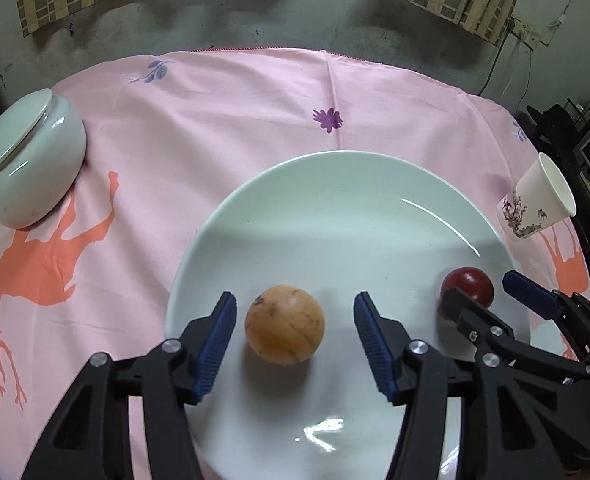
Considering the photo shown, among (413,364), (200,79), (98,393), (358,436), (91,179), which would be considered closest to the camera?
(98,393)

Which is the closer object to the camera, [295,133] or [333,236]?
[333,236]

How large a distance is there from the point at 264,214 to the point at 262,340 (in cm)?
7.9

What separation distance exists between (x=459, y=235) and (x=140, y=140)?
0.296 m

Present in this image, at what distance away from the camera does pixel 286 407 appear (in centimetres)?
13.0

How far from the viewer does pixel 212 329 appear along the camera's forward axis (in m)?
0.090

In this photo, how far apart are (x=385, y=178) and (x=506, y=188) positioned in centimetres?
20.2

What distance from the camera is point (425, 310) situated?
0.168 m

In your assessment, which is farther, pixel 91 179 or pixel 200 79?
pixel 200 79

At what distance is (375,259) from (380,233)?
0.022 meters

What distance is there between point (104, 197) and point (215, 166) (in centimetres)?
10.1

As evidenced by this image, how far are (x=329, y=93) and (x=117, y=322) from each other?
0.957 ft

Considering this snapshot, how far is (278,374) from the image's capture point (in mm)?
139

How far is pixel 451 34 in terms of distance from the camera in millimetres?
550

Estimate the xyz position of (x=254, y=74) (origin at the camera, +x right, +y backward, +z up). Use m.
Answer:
(-0.047, -0.253, 0.190)

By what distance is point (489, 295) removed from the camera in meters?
0.142

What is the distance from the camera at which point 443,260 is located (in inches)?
7.35

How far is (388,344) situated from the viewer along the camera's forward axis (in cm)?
8.1

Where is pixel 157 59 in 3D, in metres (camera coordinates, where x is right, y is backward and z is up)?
(-0.187, -0.253, 0.244)

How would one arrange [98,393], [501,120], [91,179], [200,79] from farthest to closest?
1. [501,120]
2. [200,79]
3. [91,179]
4. [98,393]

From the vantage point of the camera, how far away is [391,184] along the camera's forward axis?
0.194 meters

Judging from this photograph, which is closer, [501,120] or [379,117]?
[379,117]

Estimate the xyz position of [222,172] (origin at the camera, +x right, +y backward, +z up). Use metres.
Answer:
(-0.057, -0.195, 0.053)
